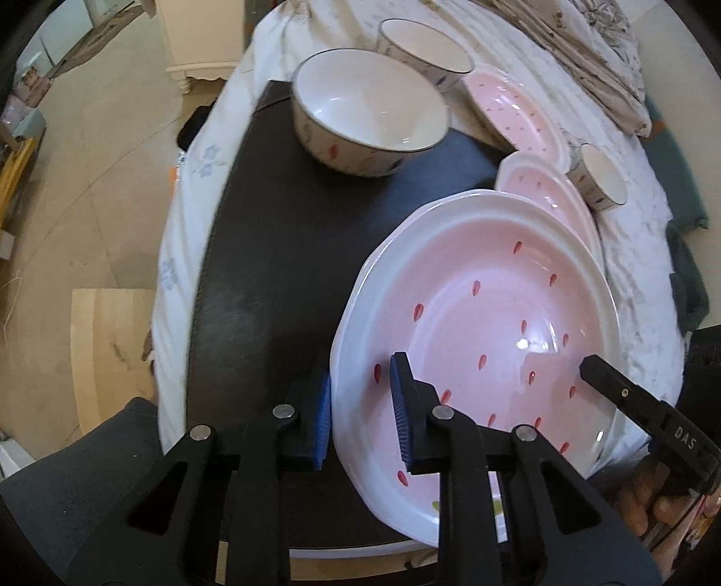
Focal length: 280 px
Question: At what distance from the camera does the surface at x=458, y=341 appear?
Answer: 5.6 inches

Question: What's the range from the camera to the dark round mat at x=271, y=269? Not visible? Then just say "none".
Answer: 6.8 inches

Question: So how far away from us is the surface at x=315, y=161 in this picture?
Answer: 7.7 inches

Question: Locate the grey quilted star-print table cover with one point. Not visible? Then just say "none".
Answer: none

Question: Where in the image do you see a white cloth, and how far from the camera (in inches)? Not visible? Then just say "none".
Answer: x=189, y=225, 6.5 inches

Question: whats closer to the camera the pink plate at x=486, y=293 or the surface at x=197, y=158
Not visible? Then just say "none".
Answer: the pink plate at x=486, y=293

